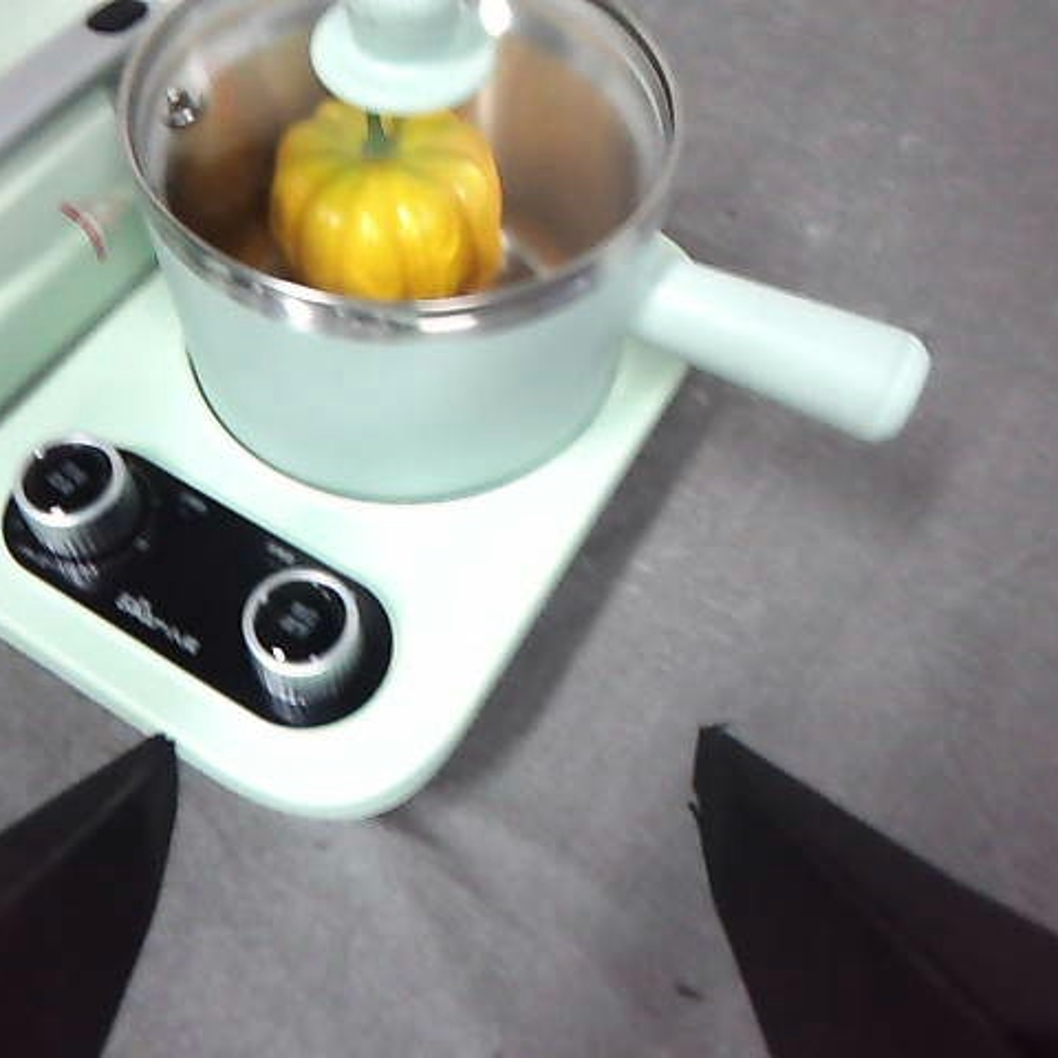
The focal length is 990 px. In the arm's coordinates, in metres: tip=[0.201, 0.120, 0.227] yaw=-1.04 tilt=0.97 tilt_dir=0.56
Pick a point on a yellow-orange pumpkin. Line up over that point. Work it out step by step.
Yellow-orange pumpkin: at (386, 199)
Where the gripper would land: (452, 1022)
Offset right in the picture: about -0.019 m
Offset up in the picture: about 0.222 m
Picture right, in the arm's axes = (cos(yaw), sin(yaw)) = (cos(-1.04), sin(-1.04)) = (0.506, -0.862)
Picture up, in the arm's axes = (-sin(yaw), cos(yaw)) = (0.862, 0.506)
Move = offset right * picture right + offset up * picture up = -0.019 * (0.506, -0.862) + 0.222 * (0.862, 0.506) = (0.182, 0.129) m
New position = tip + move = (0.201, 0.120) + (0.182, 0.129) = (0.383, 0.249) m
Distance to move = sqrt(0.182^2 + 0.129^2) = 0.223 m
Lined up before moving (within 0.02 m)? 0.223 >= 0.02, so no
